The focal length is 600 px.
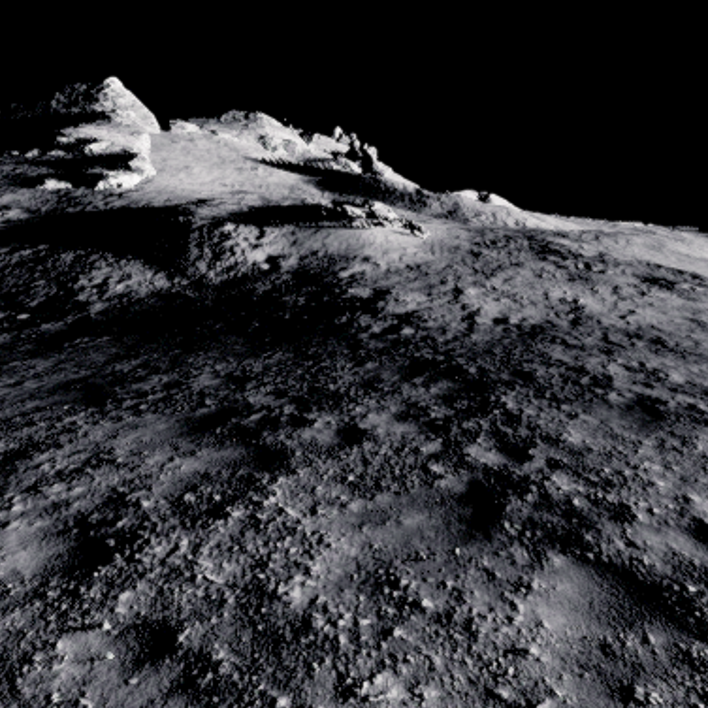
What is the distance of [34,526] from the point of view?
17.2ft

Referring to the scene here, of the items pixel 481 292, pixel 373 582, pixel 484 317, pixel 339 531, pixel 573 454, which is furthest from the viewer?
pixel 481 292

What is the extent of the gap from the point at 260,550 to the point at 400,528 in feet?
3.60

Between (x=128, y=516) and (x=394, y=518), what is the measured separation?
2.22 metres

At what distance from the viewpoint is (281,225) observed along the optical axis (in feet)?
108

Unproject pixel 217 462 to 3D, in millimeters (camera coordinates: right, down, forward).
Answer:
(-1387, 1146, 6604)

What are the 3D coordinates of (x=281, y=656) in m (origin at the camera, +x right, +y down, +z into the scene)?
(-0.38, 1.69, 3.44)

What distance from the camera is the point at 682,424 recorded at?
23.8ft

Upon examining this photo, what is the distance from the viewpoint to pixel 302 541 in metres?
4.77

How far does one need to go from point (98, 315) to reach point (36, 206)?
89.2ft

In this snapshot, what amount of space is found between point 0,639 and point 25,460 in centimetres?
342

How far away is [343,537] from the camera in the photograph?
4.79 meters

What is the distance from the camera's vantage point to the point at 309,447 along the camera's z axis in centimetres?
697

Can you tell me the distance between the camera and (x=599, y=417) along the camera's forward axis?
7688mm

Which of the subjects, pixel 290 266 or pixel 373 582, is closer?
pixel 373 582

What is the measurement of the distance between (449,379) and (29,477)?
607 cm

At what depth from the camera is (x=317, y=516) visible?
5184 mm

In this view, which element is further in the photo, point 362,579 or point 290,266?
point 290,266

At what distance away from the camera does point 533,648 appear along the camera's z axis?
11.0 feet

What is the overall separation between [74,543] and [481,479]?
11.4 feet

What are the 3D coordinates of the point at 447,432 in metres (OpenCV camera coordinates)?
(1.18, 0.97, 7.32)

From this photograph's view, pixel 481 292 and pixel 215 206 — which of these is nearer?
pixel 481 292

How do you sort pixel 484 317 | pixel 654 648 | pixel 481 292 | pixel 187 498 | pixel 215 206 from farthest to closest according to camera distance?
pixel 215 206 > pixel 481 292 > pixel 484 317 > pixel 187 498 > pixel 654 648
